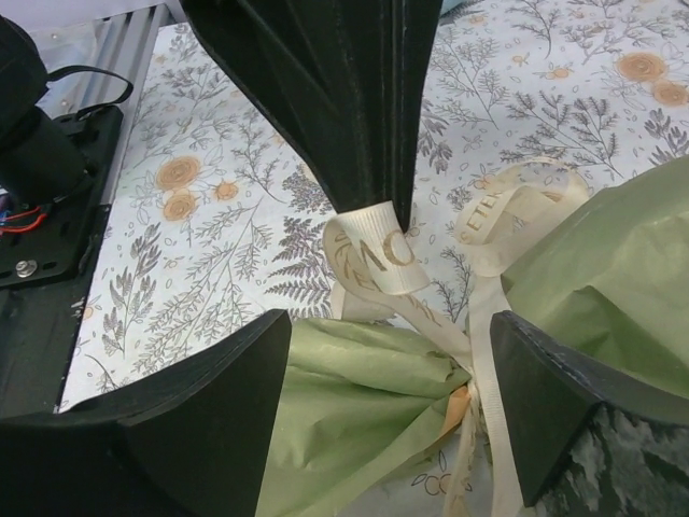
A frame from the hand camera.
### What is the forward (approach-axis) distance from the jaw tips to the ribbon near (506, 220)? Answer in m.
0.141 metres

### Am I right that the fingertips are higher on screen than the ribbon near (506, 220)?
no

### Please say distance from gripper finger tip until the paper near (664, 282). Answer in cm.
10.9 centimetres

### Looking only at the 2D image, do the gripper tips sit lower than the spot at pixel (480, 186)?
yes

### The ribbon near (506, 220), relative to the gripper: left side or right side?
right

